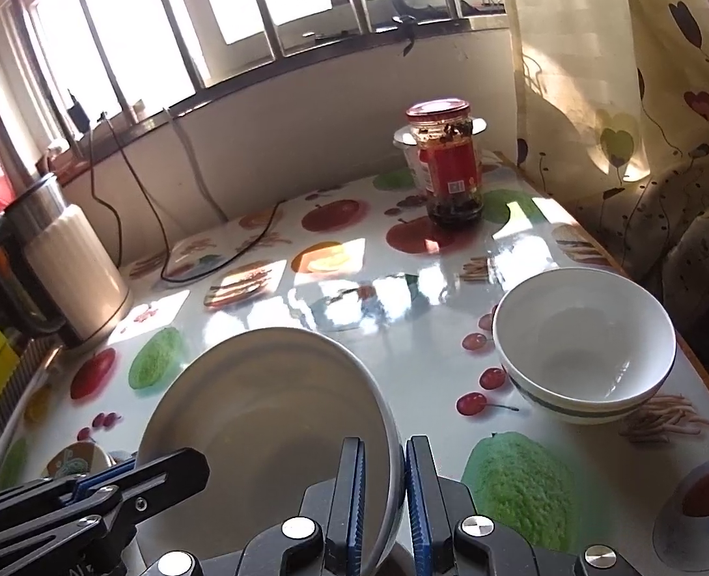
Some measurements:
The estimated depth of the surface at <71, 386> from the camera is 41.1 cm.
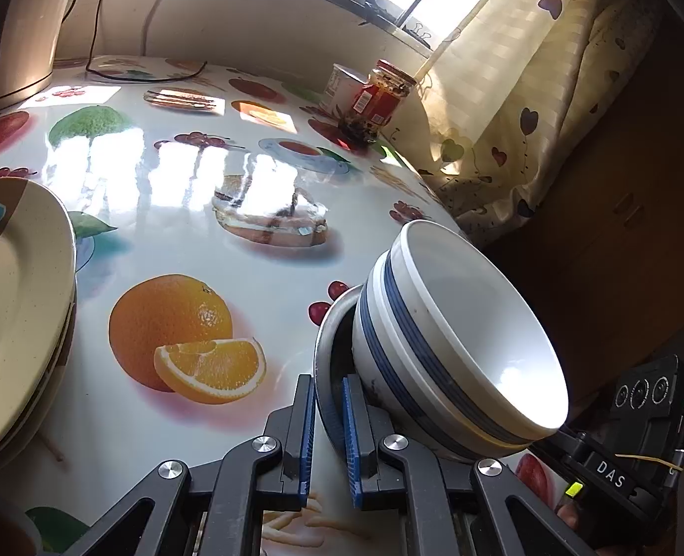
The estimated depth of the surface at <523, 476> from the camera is 18.6 cm.
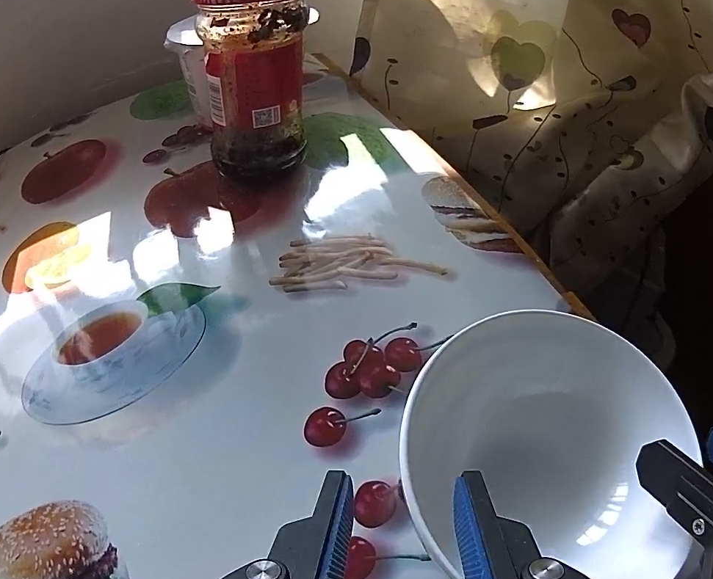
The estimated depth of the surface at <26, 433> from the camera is 17.3 cm.
